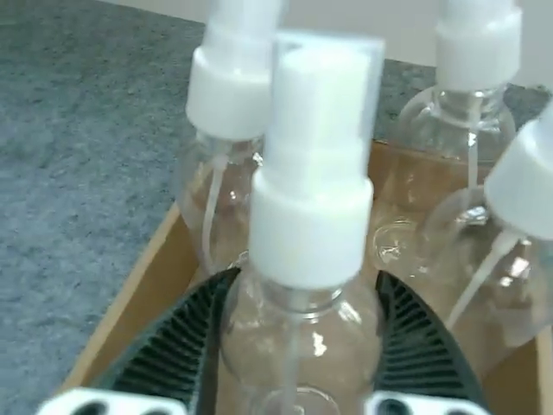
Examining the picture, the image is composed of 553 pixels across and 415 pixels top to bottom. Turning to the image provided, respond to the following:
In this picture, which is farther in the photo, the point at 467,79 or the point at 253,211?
the point at 467,79

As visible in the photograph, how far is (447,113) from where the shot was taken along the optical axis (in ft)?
0.43

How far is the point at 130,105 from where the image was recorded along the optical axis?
0.29 metres

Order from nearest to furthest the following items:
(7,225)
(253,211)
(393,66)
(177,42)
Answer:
(253,211) < (7,225) < (393,66) < (177,42)

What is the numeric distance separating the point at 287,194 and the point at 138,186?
196 mm

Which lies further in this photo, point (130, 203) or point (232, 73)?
point (130, 203)

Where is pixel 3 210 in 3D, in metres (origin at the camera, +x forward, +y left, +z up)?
(0.230, 0.166, -0.002)

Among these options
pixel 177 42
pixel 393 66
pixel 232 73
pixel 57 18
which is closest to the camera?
pixel 232 73

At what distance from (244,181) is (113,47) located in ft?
0.94

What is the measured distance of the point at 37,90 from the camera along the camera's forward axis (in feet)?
1.00

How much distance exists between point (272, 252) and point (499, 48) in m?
0.09

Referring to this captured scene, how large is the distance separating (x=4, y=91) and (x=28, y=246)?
0.17 m

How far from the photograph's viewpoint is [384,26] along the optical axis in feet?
1.01

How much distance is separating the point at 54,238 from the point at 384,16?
0.28 metres

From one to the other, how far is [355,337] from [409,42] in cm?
28.7

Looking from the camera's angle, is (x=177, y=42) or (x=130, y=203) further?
(x=177, y=42)

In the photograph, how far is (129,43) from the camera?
0.34m

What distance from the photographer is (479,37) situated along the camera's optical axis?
0.359 feet

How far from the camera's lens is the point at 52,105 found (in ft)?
0.96

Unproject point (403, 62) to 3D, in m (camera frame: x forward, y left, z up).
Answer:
(0.321, -0.097, 0.119)

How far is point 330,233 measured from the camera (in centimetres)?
6.8

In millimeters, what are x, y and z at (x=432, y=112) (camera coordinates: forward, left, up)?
(137, -51, 33)

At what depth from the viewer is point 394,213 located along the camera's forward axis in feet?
0.72
